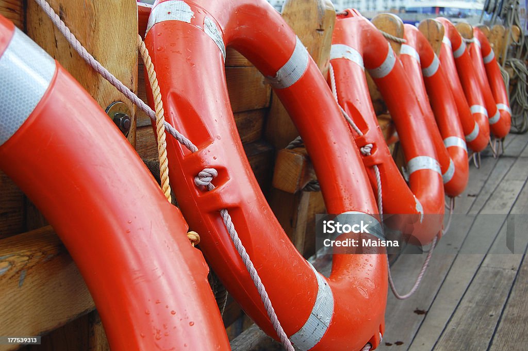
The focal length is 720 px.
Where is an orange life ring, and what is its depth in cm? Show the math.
Pixel: (404, 116)
Edge pixels: (346, 10), (433, 238)
Apparent size = √((433 - 346)² + (238 - 10)²) = 244 px
Actual size ≈ 70.0 cm
Depth = focal length · actual size / apparent size = 720 · 70.0 / 244 = 206.6 cm
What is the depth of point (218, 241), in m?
1.40
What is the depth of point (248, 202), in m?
1.40
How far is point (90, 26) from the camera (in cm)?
129.9
